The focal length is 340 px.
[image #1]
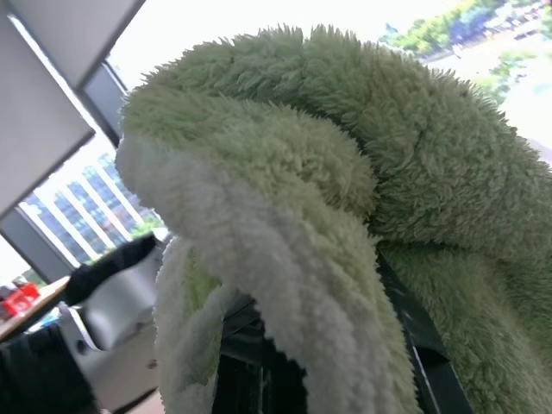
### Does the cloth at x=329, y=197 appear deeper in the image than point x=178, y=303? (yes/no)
no

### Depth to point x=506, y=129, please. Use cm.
around 7.2 centimetres

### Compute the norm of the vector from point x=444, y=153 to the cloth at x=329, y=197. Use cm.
around 2.7 centimetres

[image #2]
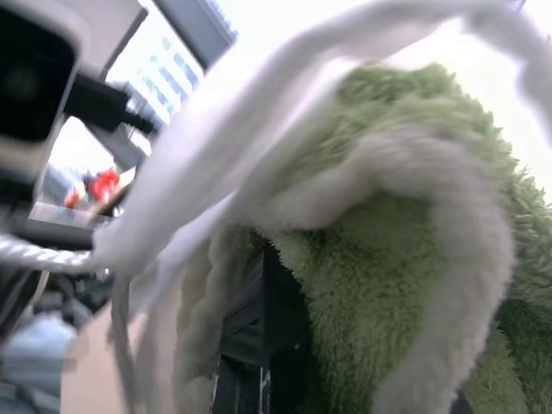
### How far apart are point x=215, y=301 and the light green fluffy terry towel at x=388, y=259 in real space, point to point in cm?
around 4.5 centimetres

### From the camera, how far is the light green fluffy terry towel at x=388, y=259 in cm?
around 5.9 centimetres

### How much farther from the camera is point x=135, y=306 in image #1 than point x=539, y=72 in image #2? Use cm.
6.0 centimetres

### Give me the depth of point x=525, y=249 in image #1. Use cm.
around 8.3 centimetres

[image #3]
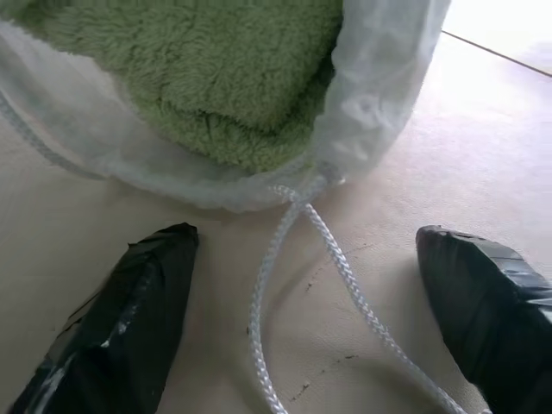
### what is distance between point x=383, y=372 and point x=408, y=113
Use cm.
around 6.5 centimetres

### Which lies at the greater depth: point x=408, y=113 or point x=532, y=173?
point x=532, y=173

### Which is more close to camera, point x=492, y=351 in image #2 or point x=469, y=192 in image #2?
point x=469, y=192 in image #2

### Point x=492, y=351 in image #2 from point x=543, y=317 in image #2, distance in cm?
around 1.4 centimetres

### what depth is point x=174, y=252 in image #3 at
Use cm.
around 8.1 centimetres

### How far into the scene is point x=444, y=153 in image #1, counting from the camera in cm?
around 6.8 centimetres

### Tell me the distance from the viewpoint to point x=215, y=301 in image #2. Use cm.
around 8.4 centimetres

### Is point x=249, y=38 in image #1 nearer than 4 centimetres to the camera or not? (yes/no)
no

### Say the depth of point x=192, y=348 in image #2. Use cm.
around 8.7 centimetres

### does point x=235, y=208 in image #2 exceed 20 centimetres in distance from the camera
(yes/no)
no

